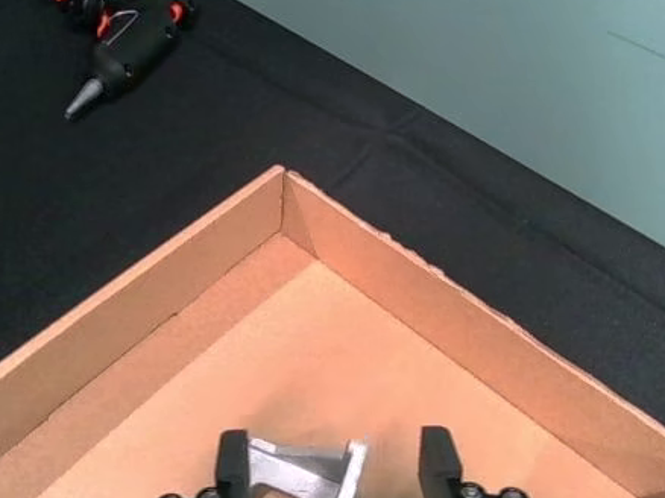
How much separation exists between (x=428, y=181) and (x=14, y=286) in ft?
0.68

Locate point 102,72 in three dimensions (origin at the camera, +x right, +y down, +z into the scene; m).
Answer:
(-0.126, -0.097, 0.317)

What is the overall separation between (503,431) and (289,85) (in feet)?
0.74

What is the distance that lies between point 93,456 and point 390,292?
0.436 feet

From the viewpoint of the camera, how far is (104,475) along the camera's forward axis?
0.21 meters

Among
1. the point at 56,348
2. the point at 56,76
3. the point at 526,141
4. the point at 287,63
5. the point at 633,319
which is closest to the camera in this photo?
the point at 56,348

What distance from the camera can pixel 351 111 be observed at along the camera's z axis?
34.7 cm

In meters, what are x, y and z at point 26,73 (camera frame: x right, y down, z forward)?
(-0.178, -0.102, 0.334)

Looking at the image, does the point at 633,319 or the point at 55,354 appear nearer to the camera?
the point at 55,354

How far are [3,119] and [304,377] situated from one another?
0.22 m

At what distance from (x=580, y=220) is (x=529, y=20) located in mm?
332

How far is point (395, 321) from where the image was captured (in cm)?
26.4

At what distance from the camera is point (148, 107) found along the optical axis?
12.97 inches

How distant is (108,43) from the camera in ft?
1.06

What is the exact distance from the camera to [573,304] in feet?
0.93

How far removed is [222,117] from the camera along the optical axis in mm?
332

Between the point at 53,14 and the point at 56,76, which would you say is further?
the point at 53,14

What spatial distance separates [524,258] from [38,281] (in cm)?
22.6

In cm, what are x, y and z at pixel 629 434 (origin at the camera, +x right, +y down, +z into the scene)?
(10.3, 6.5, 21.6)

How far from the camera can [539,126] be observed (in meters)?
0.64

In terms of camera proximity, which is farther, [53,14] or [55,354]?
[53,14]

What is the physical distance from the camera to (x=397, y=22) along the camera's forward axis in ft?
2.21

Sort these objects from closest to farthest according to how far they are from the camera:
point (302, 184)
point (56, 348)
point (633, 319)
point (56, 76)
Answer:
point (56, 348)
point (302, 184)
point (633, 319)
point (56, 76)
